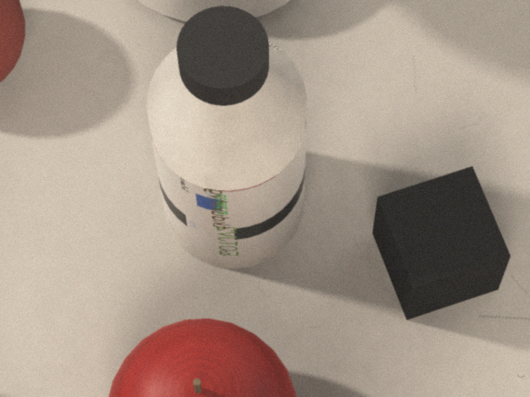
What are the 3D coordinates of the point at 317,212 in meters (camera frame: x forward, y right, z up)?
(0.664, 0.021, -0.006)

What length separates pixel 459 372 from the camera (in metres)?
0.64

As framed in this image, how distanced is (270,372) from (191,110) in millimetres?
99

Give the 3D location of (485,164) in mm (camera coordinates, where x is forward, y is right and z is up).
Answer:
(671, 89, 14)

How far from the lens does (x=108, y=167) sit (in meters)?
0.67

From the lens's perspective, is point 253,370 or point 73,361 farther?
point 73,361

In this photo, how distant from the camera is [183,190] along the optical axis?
0.59m

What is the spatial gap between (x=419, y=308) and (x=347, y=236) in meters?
0.04

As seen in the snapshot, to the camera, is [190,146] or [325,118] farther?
[325,118]

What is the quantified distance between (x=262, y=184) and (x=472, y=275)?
0.09 metres

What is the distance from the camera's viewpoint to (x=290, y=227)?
2.111ft

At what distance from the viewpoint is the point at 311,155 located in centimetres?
67.3

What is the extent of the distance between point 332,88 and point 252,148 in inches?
5.07

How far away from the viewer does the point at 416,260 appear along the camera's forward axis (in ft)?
2.02

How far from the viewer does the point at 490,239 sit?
0.62 metres

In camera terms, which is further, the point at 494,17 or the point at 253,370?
the point at 494,17

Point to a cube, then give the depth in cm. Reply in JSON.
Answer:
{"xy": [440, 242], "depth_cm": 61.8}

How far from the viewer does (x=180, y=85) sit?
1.823ft
